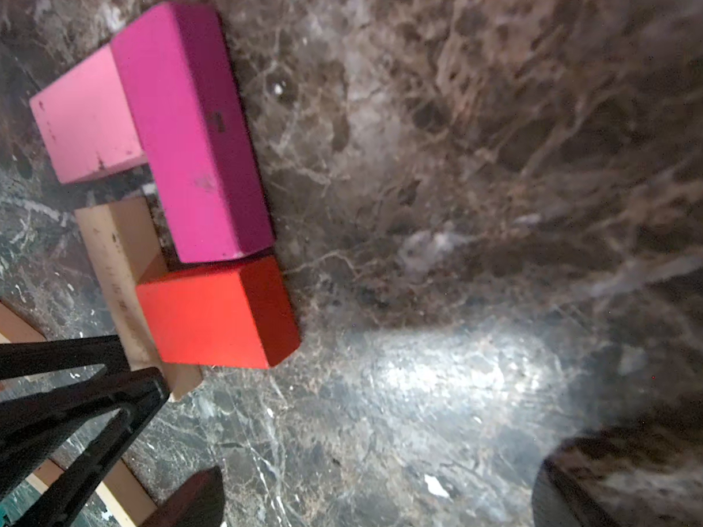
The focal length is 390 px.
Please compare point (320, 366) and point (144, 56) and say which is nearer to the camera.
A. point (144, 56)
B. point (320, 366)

A

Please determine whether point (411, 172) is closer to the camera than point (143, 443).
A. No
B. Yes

B

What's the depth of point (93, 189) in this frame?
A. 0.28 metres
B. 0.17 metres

B

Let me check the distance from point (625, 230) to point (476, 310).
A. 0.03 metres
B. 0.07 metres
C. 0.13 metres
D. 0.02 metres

A

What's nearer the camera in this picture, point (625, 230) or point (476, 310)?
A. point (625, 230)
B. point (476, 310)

A

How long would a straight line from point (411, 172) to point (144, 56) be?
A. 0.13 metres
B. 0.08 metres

B

